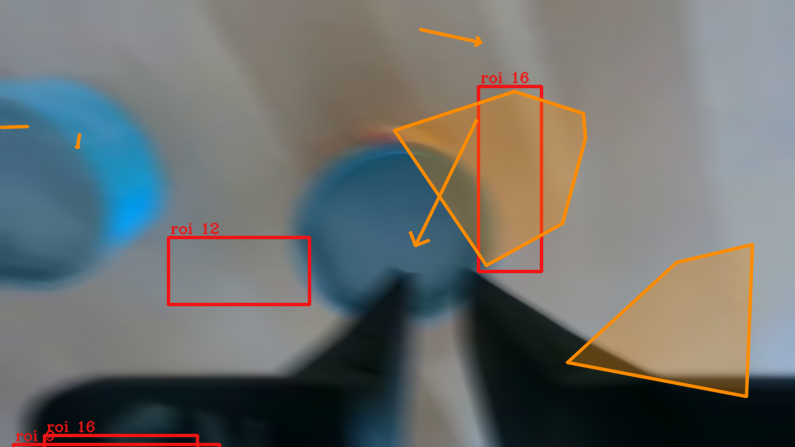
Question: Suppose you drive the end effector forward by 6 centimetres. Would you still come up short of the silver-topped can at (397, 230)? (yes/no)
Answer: No.

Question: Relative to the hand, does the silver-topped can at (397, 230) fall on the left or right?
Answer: left

